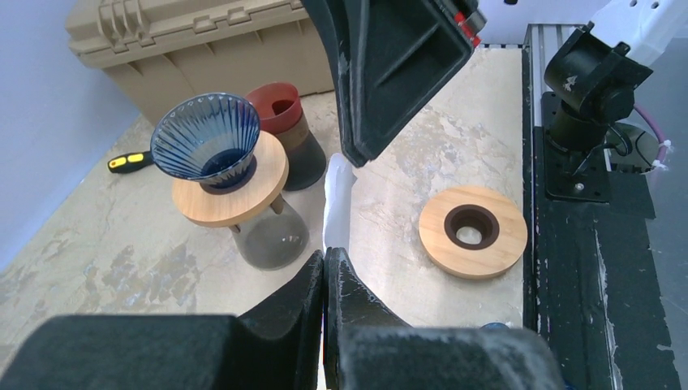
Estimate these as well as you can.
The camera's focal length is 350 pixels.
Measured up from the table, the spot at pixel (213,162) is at 15 centimetres.
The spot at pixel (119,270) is 0 centimetres above the table.
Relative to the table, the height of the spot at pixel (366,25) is 30 centimetres.
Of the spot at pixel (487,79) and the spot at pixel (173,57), the spot at pixel (487,79) is lower.
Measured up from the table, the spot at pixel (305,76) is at 5 centimetres.
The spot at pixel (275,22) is 16 centimetres above the table.
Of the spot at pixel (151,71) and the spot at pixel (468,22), the spot at pixel (468,22) is higher.
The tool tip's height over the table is 25 centimetres.
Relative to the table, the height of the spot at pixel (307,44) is 11 centimetres.
